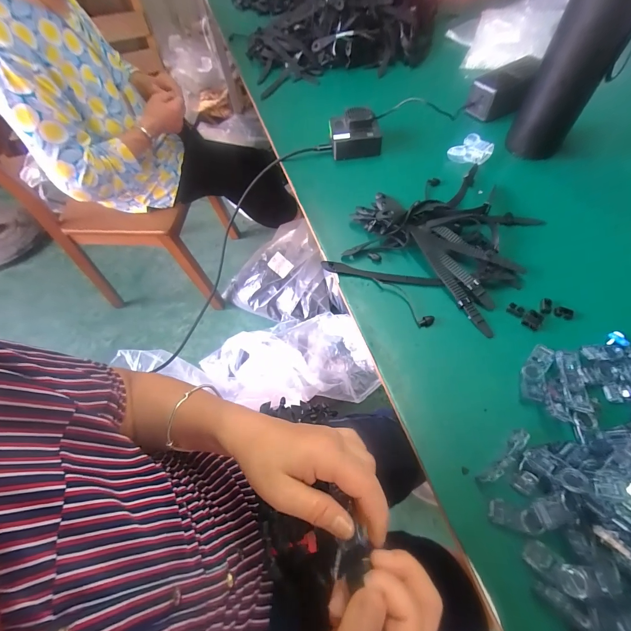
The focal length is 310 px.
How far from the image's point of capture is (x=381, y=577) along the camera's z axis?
0.186 meters

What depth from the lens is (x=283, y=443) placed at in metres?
0.226

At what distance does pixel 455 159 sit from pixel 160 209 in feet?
2.692

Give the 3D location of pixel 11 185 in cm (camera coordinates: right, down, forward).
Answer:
(-81.0, -34.6, 82.0)

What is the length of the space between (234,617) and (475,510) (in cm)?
24.2

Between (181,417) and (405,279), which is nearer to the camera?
(181,417)

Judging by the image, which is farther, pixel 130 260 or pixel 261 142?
pixel 261 142

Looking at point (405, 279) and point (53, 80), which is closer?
point (405, 279)

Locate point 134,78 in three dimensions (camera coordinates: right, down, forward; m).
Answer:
(-0.537, -0.704, 0.911)

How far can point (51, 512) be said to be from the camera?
0.627 feet

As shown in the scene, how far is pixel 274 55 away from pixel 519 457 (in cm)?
86.0

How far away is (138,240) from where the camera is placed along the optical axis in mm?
929

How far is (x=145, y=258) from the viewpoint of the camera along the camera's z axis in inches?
55.33

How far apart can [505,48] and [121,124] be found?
85.9 centimetres

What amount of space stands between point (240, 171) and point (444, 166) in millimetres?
659

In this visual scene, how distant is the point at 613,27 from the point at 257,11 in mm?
961

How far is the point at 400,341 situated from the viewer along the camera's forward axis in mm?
344

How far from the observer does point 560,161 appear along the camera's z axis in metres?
0.459

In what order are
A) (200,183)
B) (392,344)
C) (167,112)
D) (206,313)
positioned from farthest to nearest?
(206,313)
(200,183)
(167,112)
(392,344)

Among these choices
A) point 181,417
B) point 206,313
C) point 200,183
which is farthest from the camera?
point 206,313

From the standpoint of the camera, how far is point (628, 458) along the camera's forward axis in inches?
9.82

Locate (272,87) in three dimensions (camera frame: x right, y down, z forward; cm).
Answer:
(-9.0, -48.3, 65.1)

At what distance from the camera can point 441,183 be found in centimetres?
45.4
